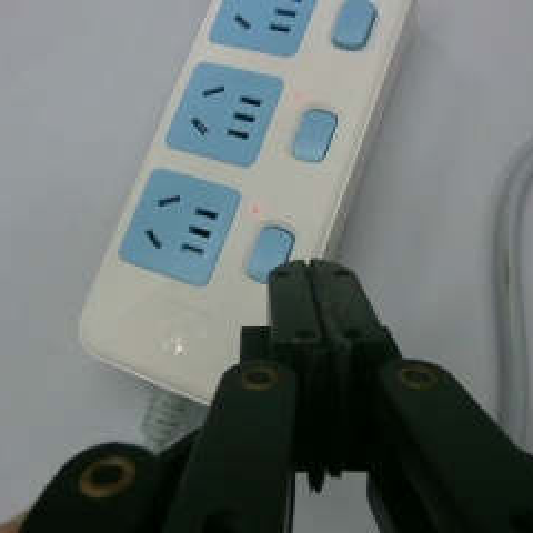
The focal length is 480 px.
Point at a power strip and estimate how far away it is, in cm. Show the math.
Location: (238, 207)
Opposite edges: (154, 138), (344, 217)
Span in pixels = √((344 - 154)² + (217 - 138)²) = 206 px
Physical span ≈ 7.2 cm
Distance = focal length × physical span / span in pixels = 480 × 7.2 / 206 = 16.8 cm
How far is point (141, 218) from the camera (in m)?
0.16
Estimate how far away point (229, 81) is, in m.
0.17
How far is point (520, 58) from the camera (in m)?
0.18
